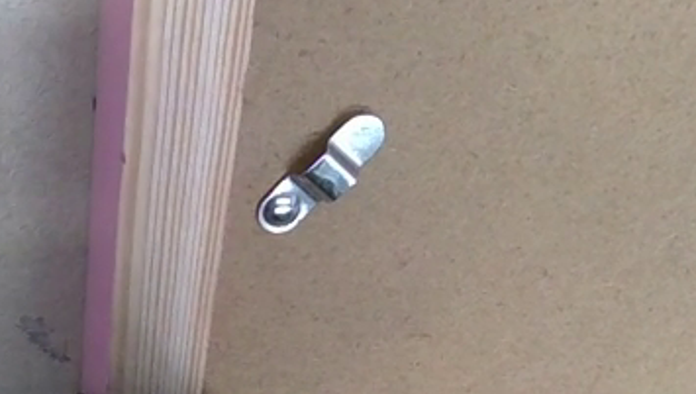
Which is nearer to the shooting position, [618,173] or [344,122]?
[344,122]

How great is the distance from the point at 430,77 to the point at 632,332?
8.7cm

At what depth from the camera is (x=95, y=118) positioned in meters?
0.119

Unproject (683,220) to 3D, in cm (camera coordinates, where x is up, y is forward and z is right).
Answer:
(-0.5, 18.4, 6.6)

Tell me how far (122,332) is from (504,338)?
0.285ft

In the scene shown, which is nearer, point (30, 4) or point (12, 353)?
point (30, 4)

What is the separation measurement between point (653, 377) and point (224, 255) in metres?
0.117

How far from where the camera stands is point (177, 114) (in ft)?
0.375

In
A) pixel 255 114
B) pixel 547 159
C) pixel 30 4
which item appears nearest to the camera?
pixel 30 4

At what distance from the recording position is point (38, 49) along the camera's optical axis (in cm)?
11.3

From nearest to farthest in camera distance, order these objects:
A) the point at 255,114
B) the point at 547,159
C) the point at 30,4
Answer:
1. the point at 30,4
2. the point at 255,114
3. the point at 547,159

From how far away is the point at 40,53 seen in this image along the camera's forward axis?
0.113 m

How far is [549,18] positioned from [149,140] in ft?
0.230

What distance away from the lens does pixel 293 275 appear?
14.8 cm

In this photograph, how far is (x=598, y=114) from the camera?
161 mm

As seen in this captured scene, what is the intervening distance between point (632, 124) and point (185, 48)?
9.0cm

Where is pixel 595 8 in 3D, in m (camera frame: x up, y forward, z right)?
(0.030, 0.150, 0.039)

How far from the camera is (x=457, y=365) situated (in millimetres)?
177

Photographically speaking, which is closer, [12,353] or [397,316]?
[12,353]

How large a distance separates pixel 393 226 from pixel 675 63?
0.186 ft

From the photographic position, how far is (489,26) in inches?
5.60

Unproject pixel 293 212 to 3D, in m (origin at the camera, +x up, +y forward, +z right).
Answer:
(-0.003, 0.142, -0.010)

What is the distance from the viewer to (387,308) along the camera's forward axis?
162mm
